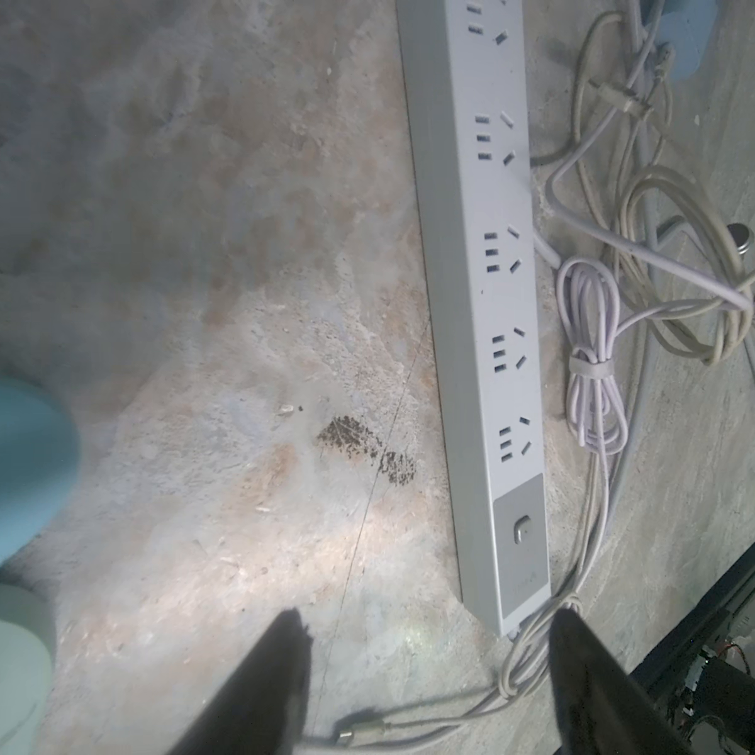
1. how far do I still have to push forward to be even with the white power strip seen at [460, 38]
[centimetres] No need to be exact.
about 14 centimeters
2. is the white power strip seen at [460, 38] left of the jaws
no
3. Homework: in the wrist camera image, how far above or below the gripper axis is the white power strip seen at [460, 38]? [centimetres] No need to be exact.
13 centimeters up
